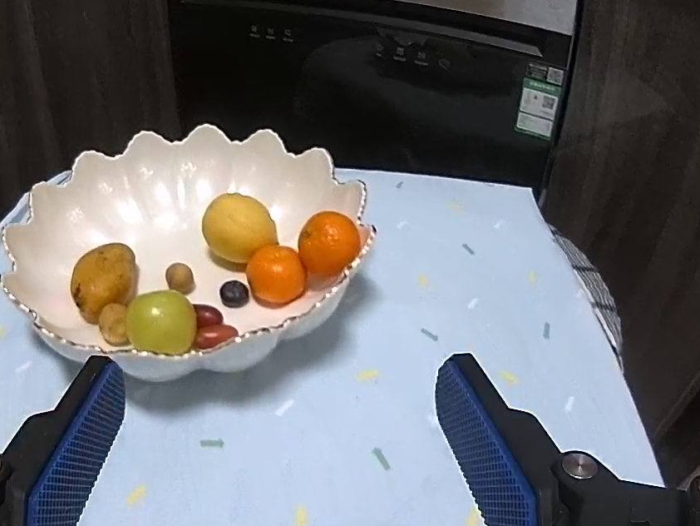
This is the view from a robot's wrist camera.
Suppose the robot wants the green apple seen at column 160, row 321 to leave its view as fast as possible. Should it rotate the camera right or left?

Right.

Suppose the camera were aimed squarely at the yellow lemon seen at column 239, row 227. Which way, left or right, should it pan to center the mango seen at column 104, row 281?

Left.

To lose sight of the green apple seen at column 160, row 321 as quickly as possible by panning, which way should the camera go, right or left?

Right.

